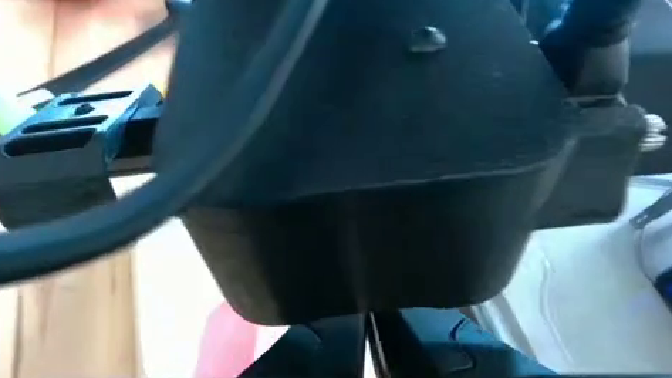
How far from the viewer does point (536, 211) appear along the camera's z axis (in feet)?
0.190

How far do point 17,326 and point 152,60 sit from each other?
0.980 feet

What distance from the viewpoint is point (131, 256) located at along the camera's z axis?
0.337m

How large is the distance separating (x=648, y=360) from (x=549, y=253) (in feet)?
1.915

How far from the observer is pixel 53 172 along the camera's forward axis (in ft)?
0.348

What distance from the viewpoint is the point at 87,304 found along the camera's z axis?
302 millimetres

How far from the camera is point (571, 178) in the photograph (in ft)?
0.190

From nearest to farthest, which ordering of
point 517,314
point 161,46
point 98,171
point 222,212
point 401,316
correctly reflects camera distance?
1. point 222,212
2. point 401,316
3. point 98,171
4. point 161,46
5. point 517,314

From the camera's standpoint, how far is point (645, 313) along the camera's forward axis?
2148 millimetres

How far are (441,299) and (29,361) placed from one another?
0.294m

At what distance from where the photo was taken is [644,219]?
2.687 m

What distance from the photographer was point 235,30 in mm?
66

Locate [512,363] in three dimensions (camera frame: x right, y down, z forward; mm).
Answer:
(24, 23, 61)

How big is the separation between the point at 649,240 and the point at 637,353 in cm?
95.4

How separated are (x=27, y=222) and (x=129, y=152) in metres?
0.029

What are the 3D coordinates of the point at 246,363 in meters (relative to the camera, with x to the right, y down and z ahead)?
(-0.061, 0.119, 0.312)

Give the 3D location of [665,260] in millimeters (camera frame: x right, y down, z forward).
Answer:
(1831, 400, 2549)

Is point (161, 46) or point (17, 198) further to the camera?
point (161, 46)

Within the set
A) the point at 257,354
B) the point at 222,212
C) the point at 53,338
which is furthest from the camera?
the point at 257,354

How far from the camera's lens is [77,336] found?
287 millimetres

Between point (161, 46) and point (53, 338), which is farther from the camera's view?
point (161, 46)

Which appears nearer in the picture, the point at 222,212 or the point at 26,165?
the point at 222,212

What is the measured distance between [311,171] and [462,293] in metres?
0.031
